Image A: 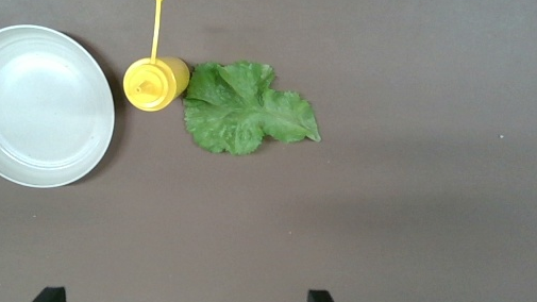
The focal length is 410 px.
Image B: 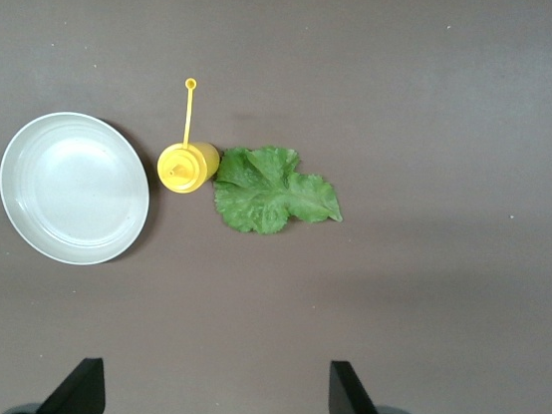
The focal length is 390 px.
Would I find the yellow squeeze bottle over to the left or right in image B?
Left.
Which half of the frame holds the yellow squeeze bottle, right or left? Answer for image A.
Left.
